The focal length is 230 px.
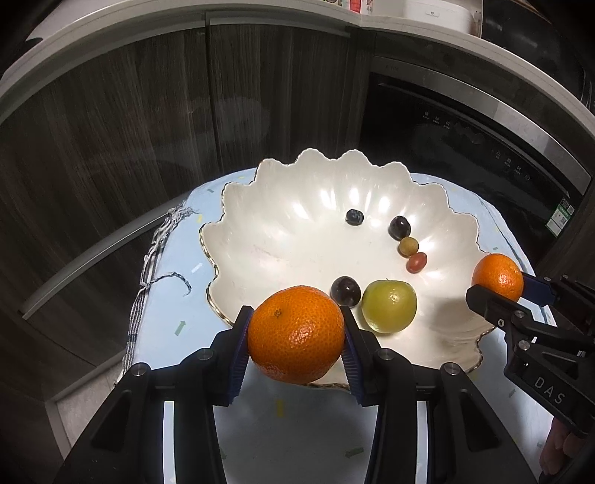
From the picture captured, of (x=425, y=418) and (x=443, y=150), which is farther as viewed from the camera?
(x=443, y=150)

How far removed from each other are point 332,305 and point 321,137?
0.556 metres

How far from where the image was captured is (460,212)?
12.35 inches

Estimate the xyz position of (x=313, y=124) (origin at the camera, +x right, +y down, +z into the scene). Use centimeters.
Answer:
(4.7, -31.7, 49.8)

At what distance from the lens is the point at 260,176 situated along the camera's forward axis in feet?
0.789

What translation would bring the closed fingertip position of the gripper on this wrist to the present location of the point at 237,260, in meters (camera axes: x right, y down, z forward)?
(-0.050, -0.029, 0.066)

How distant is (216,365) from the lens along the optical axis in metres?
0.071

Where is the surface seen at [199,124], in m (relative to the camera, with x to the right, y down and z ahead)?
(-0.165, -0.223, 0.328)

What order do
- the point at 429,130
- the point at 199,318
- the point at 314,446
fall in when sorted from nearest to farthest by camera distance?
the point at 314,446 → the point at 199,318 → the point at 429,130

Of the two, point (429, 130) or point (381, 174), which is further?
point (429, 130)

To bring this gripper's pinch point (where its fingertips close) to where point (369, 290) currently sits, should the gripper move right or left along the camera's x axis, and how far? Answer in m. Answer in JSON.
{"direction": "right", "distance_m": 0.060}

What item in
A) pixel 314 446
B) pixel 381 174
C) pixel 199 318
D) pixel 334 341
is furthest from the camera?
pixel 381 174

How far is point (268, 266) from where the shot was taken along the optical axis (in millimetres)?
222

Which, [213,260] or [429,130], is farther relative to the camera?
[429,130]

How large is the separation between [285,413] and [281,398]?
1.3cm

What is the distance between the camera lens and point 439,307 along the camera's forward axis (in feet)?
0.635

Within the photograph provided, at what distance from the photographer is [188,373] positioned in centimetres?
6.2

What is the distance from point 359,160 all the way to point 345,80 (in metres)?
0.370

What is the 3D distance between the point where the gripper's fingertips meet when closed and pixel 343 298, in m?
0.072

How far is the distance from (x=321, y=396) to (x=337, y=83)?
617 mm

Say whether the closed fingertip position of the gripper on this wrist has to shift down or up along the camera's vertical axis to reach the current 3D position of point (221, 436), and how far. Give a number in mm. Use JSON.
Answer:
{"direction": "down", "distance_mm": 105}

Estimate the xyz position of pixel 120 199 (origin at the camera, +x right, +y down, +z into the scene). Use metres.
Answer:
(-0.303, -0.094, 0.306)

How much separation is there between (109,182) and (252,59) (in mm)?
325

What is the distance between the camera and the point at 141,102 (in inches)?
9.12

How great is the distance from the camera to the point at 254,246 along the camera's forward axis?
0.734ft

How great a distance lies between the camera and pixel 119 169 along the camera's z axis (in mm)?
275

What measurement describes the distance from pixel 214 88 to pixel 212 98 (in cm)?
1.8
